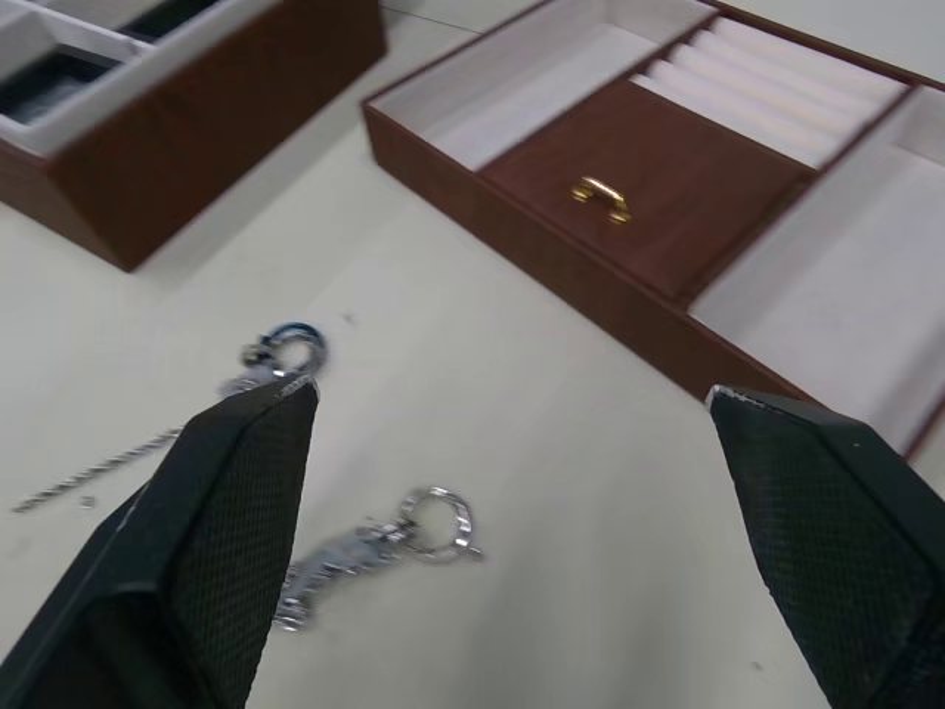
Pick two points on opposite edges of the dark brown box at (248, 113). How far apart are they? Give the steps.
True size: about 17.2 cm
Opposite edges: (36, 219), (384, 46)
Size in pixels = sqrt((384 - 36)^2 + (219 - 46)^2) = 389 px
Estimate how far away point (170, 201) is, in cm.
22.0
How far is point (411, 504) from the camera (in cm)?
16.4
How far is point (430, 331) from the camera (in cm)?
19.8
